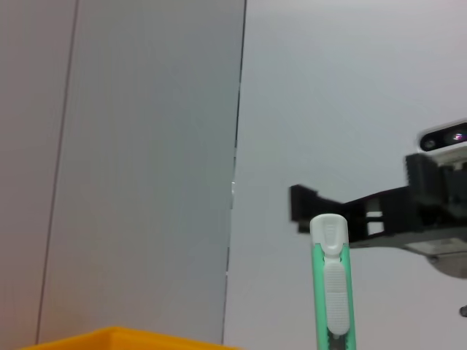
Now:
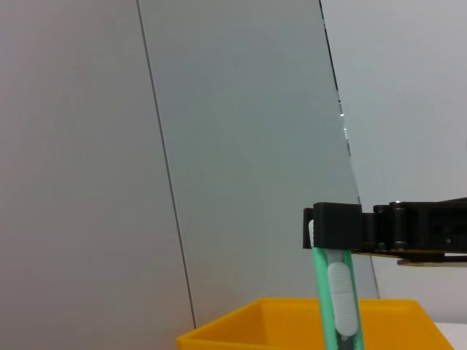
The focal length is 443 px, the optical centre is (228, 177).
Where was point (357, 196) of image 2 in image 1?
[228, 247]
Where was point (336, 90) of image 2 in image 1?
[235, 147]
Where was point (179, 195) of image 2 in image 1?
[60, 202]
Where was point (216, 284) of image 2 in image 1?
[71, 302]
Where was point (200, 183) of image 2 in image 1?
[85, 195]
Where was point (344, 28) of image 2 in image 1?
[256, 93]
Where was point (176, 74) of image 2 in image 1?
[93, 81]
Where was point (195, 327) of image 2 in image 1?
[36, 343]
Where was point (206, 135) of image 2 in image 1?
[105, 149]
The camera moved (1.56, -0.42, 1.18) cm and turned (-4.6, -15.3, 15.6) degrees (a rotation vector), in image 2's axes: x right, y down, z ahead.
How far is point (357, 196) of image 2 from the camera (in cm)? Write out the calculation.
Same point in image 1: (228, 247)
Lens distortion: small
Corrected for the turn = (228, 247) rotated by (4.6, 15.3, -15.6) degrees = (362, 194)
Parallax in x = 362 − 357 = 5 px, too small to triangulate
Depth ≈ 77.7 cm
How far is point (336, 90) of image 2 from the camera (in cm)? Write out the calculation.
Same point in image 1: (235, 147)
Lens distortion: small
Corrected for the turn = (235, 147) rotated by (4.6, 15.3, -15.6) degrees = (342, 92)
Parallax in x = 342 − 336 = 6 px, too small to triangulate
Depth ≈ 79.0 cm
